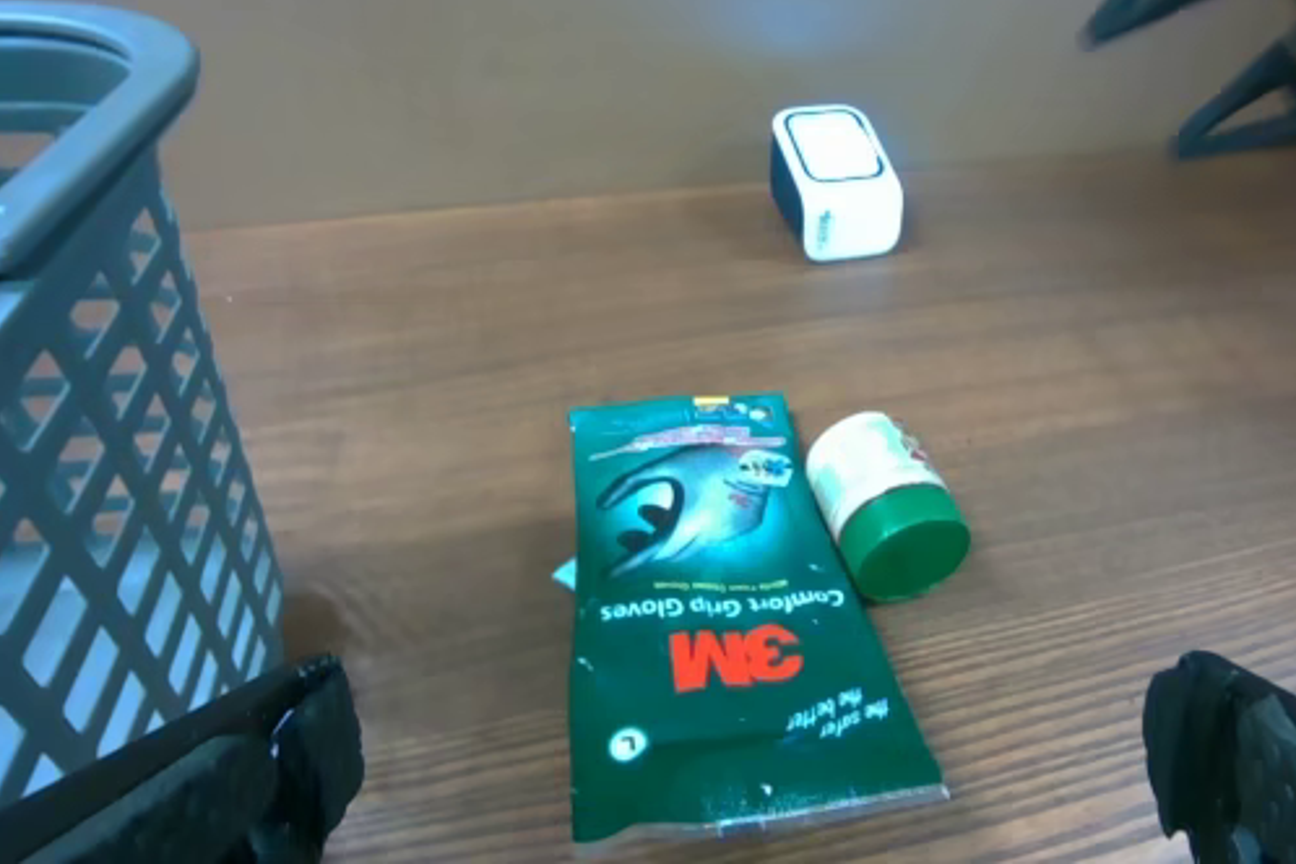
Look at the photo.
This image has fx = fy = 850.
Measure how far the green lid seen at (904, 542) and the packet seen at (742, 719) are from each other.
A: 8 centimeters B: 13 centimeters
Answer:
B: 13 centimeters
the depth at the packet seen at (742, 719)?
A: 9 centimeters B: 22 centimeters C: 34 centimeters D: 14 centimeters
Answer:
C: 34 centimeters
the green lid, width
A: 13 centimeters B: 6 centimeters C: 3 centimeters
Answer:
B: 6 centimeters
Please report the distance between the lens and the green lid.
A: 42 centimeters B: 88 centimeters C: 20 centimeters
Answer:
A: 42 centimeters
